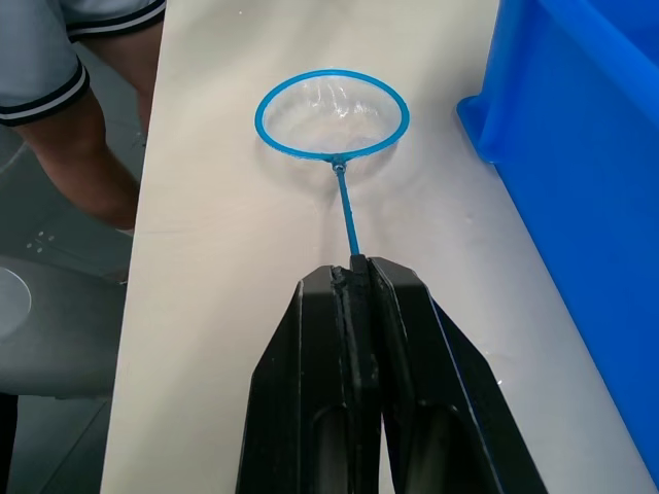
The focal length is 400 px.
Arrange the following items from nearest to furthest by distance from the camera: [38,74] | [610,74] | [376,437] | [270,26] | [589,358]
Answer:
[376,437], [610,74], [589,358], [270,26], [38,74]

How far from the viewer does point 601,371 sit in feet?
0.485

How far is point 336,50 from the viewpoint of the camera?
0.863 ft

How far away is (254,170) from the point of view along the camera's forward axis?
0.683 ft

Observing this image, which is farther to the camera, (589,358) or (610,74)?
(589,358)

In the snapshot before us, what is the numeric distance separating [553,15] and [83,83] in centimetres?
62.8

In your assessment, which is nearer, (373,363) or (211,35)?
(373,363)

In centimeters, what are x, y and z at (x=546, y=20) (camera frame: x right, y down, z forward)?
(7.6, -7.8, 13.9)

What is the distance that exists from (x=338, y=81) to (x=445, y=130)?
0.214 ft

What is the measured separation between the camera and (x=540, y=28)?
0.473 feet

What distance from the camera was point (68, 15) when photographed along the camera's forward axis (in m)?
0.551

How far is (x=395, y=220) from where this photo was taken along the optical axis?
187mm

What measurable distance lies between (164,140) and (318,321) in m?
0.202

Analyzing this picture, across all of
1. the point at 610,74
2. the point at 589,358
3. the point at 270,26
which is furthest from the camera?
the point at 270,26

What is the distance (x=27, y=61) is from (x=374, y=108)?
50.9 centimetres

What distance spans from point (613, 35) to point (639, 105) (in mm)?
23

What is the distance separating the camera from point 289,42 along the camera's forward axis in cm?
27.6

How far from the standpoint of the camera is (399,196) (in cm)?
19.4

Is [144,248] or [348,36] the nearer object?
[144,248]

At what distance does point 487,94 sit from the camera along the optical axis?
0.198 metres

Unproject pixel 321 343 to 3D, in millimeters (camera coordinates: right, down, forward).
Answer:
(-1, 16, 63)

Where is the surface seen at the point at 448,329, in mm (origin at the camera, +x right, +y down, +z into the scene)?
(20, 14, 67)
